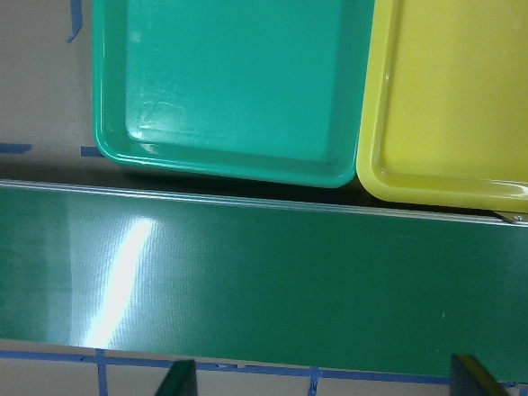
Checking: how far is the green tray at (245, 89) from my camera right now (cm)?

40 centimeters from the camera.

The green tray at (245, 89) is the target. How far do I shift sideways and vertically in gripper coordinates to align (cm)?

Go 5 centimeters to the left and 15 centimeters up.

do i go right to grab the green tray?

Nope

